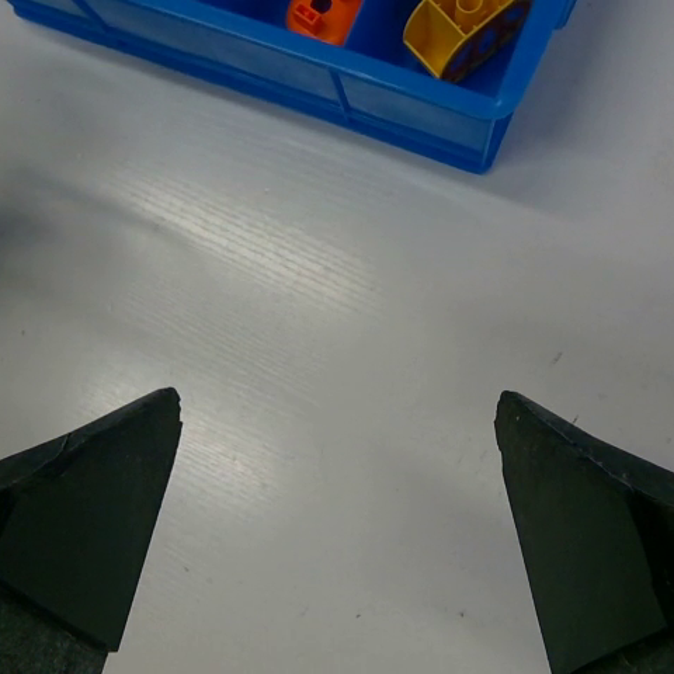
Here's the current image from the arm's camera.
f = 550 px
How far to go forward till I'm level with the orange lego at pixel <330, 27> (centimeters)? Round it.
Approx. 26 centimeters.

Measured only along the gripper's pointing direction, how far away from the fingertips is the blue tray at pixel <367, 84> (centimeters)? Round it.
Approx. 18 centimeters.

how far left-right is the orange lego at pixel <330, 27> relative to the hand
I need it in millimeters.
Left: 11 millimeters.

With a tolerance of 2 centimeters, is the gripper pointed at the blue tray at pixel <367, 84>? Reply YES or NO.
YES.

